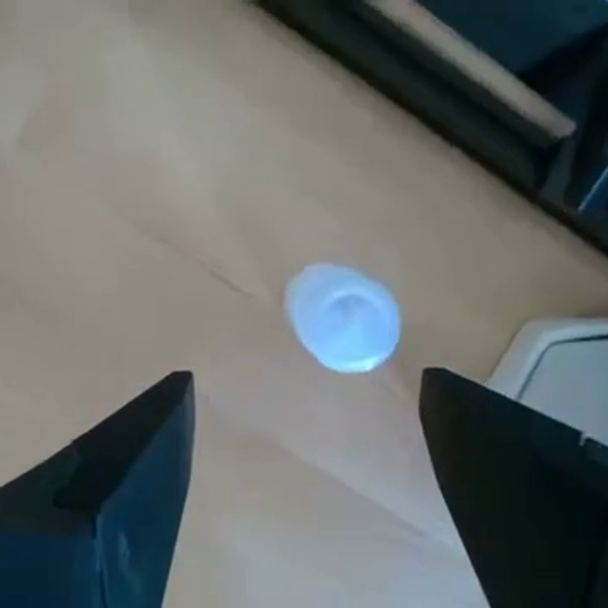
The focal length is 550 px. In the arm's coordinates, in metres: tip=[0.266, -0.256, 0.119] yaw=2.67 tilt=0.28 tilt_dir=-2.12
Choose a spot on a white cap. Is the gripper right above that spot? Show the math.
White cap: pixel (343, 314)
Going straight down, the gripper lands at: (279, 316)
Offset right in the image ≈ 0.028 m
Offset up in the image ≈ 0.002 m
Image right, in the arm's axes = (cos(yaw), sin(yaw)) = (cos(2.67), sin(2.67)) = (-0.891, 0.454)
Image up, in the arm's axes = (-sin(yaw), cos(yaw)) = (-0.454, -0.891)
Move = offset right × image right + offset up × image up = 0.028 × (-0.891, 0.454) + 0.002 × (-0.454, -0.891) = (-0.026, 0.011) m
Goal = tip + move = (0.266, -0.256) + (-0.026, 0.011) = (0.240, -0.245) m
Distance to move = √((-0.026)² + 0.011²) = 0.028 m
Lined up (within 0.02 m)? 0.028 ≥ 0.02, so no
